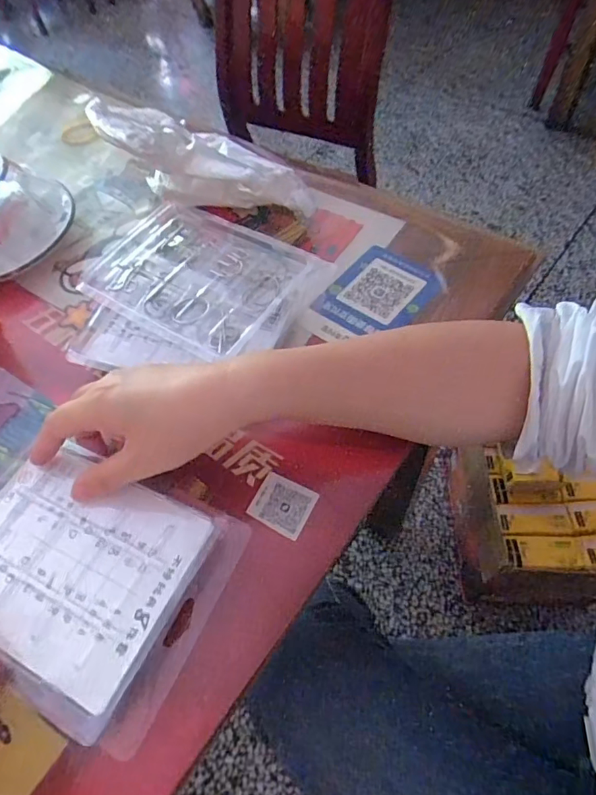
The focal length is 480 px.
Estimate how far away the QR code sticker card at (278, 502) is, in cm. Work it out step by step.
Opposite edges: (257, 491), (308, 519)
Physical span: about 3.9 cm
Span in the image = sqrt((308 - 257)^2 + (519 - 491)^2) = 58 px
Depth = focal length * physical span / span in the image = 480 * 3.9 / 58 = 32.3 cm
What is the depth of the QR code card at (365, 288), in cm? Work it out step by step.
Opposite edges: (324, 341), (406, 260)
Physical span: about 10.2 cm
Span in the image = sqrt((406 - 324)^2 + (341 - 260)^2) = 115 px
Depth = focal length * physical span / span in the image = 480 * 10.2 / 115 = 42.6 cm
